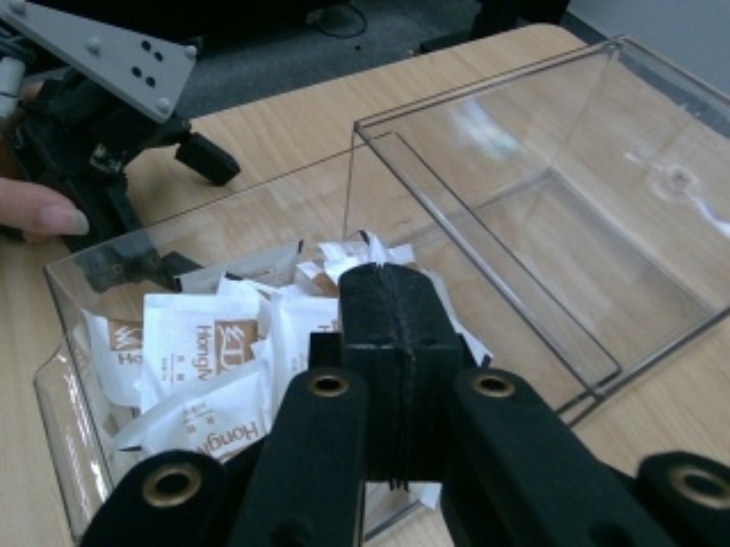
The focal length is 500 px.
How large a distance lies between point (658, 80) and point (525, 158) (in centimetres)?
8.9

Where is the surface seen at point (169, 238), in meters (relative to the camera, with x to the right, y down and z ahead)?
(-0.090, -0.016, 0.223)

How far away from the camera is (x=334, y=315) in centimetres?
22.8

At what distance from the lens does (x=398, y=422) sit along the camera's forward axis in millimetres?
82

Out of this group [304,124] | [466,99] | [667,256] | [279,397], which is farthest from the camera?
[304,124]

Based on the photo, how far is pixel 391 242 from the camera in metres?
0.261

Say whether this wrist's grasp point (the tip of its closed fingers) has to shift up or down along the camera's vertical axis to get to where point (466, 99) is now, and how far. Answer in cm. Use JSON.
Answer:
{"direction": "up", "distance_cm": 9.8}

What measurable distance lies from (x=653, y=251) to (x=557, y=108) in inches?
4.69

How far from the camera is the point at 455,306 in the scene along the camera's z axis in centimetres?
23.0

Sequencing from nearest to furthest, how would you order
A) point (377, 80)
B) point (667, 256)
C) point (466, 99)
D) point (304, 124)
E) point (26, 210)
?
point (26, 210), point (466, 99), point (667, 256), point (304, 124), point (377, 80)

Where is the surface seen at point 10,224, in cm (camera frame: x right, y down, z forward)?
(-17.3, -2.4, 23.1)

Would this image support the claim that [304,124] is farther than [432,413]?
Yes

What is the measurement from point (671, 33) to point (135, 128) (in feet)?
5.387

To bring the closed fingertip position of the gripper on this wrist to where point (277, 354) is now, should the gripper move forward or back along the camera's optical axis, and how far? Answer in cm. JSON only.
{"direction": "forward", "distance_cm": 9.5}

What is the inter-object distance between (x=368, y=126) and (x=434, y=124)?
0.048m

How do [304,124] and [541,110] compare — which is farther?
[304,124]

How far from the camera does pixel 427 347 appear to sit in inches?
3.16

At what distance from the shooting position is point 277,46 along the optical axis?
4.995 feet

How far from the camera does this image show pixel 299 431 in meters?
0.062

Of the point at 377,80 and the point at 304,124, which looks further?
the point at 377,80

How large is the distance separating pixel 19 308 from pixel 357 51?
1.458 metres

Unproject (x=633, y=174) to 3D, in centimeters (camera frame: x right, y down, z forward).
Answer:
(17.6, -6.5, 33.6)

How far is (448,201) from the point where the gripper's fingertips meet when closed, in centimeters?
11.3

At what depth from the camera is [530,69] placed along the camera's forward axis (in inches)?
10.91

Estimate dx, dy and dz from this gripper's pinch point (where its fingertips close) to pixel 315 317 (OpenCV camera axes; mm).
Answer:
(-25, 14, 111)

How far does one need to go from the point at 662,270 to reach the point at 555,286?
0.078 metres

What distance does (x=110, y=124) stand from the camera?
0.231 m
